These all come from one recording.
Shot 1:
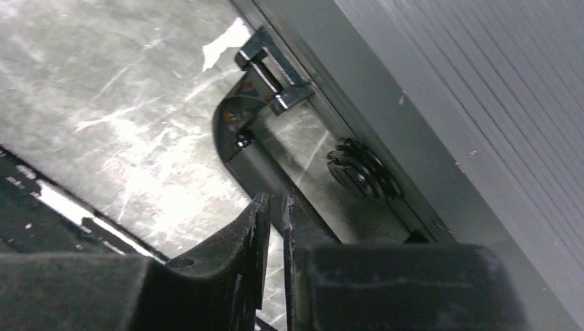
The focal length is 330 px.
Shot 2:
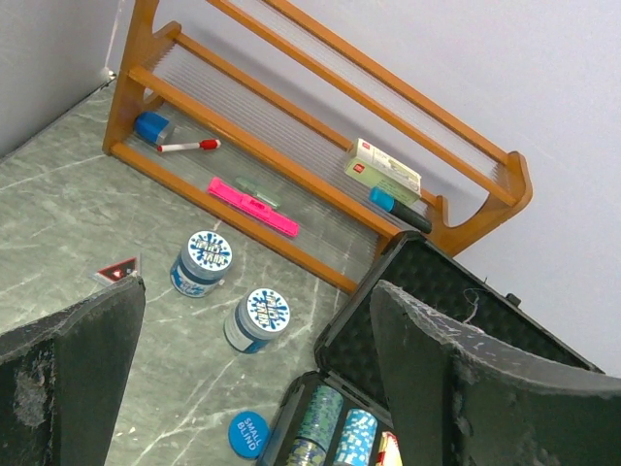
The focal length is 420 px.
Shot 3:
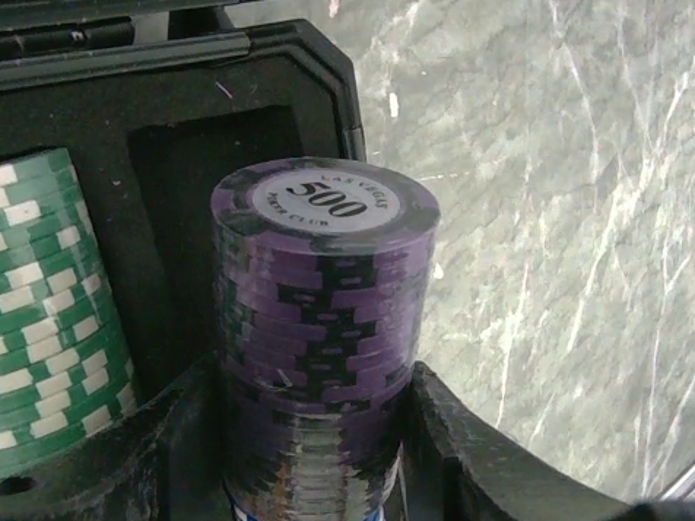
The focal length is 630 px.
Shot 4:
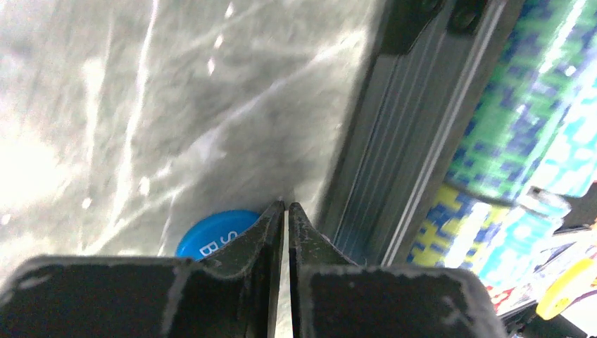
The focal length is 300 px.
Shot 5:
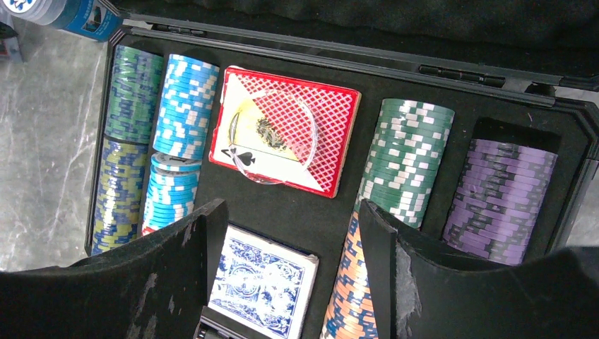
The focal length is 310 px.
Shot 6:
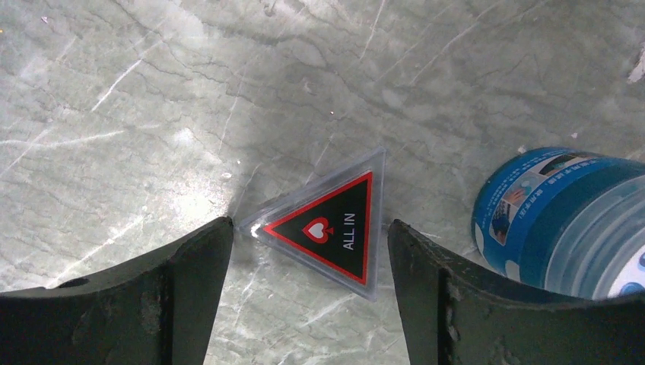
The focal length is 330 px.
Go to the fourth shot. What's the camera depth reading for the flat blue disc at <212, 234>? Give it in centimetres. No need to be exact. Estimated at 13 centimeters.
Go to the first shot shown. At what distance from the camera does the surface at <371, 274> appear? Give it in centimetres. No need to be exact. 3 centimeters.
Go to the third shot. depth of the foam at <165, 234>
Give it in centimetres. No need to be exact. It's 14 centimeters away.
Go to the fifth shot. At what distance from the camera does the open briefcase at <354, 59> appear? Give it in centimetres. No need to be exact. It's 18 centimeters away.
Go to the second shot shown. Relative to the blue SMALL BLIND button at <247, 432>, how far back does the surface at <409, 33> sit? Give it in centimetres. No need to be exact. Depth difference is 10 centimeters.
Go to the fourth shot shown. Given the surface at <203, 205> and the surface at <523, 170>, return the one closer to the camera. It looks like the surface at <523, 170> is nearer.
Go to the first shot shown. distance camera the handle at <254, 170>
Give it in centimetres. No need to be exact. Close to 17 centimeters.
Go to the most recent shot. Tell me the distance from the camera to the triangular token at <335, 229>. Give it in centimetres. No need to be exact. Looks like 14 centimeters.
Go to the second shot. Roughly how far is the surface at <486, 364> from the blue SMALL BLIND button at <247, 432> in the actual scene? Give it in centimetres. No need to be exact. 47 centimeters
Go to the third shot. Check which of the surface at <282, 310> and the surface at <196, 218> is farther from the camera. I'd go with the surface at <196, 218>.
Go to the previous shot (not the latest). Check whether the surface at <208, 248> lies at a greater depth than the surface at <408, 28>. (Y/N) N.
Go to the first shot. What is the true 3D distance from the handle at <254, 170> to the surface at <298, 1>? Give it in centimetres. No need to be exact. I'd say 9 centimeters.
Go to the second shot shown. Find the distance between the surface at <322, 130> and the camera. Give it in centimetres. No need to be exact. I'd say 64 centimeters.
